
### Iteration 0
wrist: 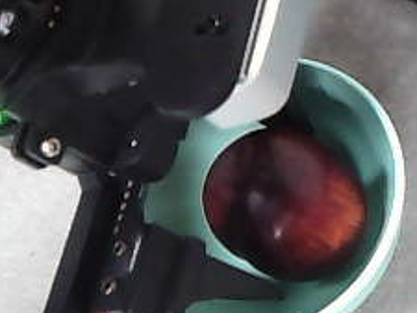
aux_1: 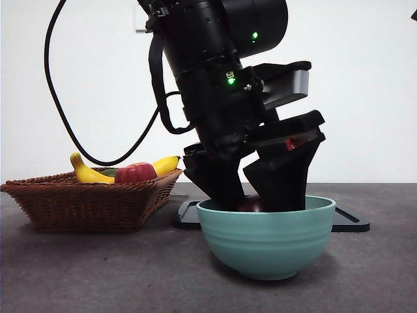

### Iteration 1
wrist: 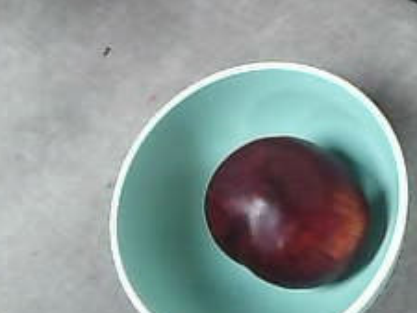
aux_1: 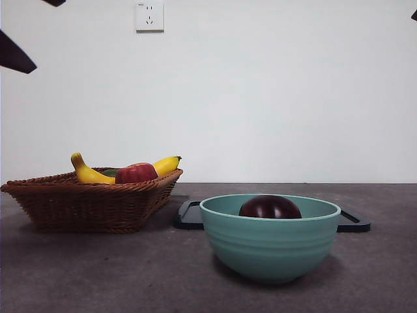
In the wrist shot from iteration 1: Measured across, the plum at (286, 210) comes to 6.5 centimeters.
